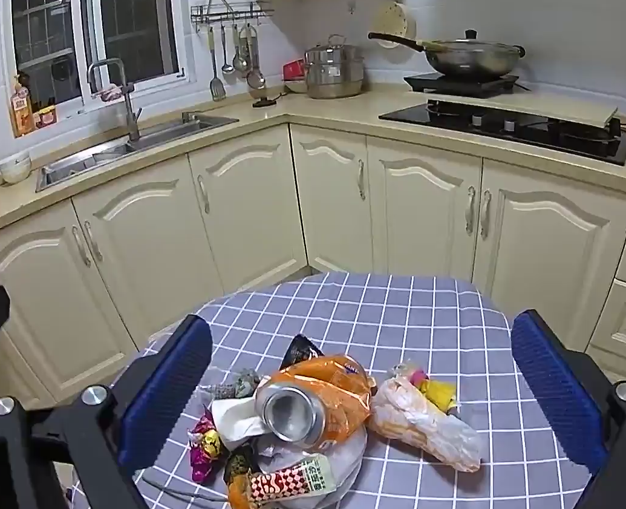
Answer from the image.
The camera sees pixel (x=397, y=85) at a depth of 1.60 metres.
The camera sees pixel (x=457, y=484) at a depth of 0.28 metres.
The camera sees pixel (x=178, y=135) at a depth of 1.36 metres.
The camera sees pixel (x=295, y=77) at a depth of 1.81 metres.
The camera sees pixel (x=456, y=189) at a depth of 0.96 metres.
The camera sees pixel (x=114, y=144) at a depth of 1.41 metres.
